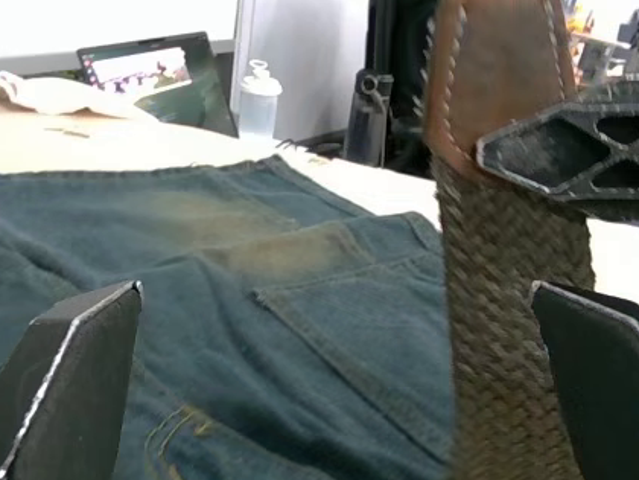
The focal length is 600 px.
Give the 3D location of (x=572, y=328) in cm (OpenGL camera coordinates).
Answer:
(3.8, -1.3, -9.2)

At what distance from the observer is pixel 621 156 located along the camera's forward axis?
12.8 cm

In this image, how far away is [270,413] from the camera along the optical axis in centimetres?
24.6

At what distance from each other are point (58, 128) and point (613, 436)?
0.587 meters

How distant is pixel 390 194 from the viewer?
575mm

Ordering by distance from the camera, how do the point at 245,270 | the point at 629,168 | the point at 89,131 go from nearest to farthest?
the point at 629,168 < the point at 245,270 < the point at 89,131

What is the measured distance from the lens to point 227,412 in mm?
242

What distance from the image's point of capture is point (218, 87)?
110.1cm

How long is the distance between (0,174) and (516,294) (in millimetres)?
398

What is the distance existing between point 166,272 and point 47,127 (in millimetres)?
321

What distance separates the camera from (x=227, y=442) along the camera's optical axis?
0.225 metres

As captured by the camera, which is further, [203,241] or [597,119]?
[203,241]

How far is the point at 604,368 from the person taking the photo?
8.2 cm

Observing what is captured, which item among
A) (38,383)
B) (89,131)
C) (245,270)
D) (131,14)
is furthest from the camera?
(131,14)

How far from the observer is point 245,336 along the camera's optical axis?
0.972 ft

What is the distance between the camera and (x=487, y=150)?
13.3 cm

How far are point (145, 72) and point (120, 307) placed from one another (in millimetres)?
878

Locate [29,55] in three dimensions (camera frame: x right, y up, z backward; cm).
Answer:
(-40.5, 25.7, -82.5)

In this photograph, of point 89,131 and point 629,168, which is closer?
point 629,168

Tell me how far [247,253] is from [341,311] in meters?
0.077

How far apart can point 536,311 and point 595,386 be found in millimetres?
22

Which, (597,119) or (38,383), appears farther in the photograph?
(597,119)

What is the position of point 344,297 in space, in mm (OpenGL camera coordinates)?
(14, -34, -354)
